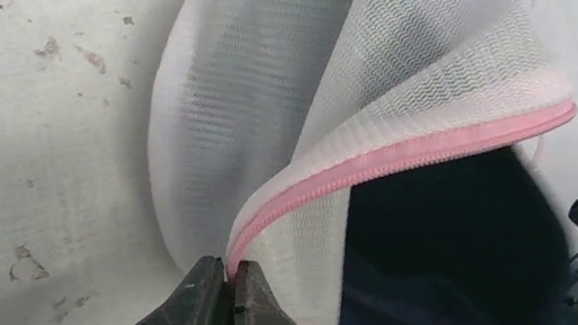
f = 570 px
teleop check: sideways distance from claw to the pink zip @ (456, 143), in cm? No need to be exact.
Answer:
right: 5
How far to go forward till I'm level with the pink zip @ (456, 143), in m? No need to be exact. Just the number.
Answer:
0.01
